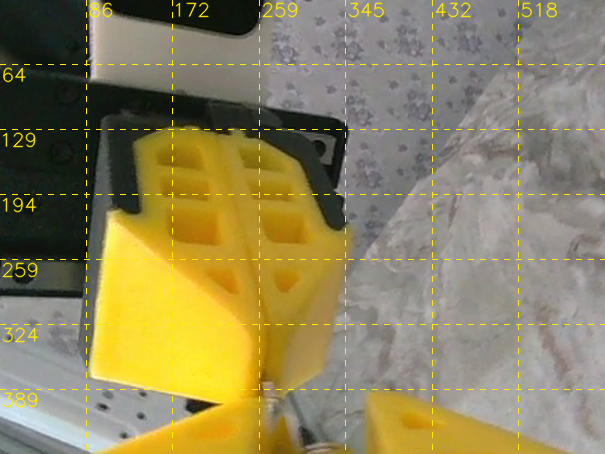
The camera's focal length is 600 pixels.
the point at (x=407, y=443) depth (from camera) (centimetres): 7.4
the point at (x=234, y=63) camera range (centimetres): 16.0
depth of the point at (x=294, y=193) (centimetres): 13.3
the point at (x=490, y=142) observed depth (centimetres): 66.0
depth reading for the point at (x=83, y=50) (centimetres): 21.3
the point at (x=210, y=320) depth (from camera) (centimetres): 10.2
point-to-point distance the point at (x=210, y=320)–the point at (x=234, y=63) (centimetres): 8.3
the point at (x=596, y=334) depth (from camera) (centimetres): 40.3
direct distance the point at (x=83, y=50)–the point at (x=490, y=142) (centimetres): 53.2
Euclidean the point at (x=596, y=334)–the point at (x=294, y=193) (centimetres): 34.4
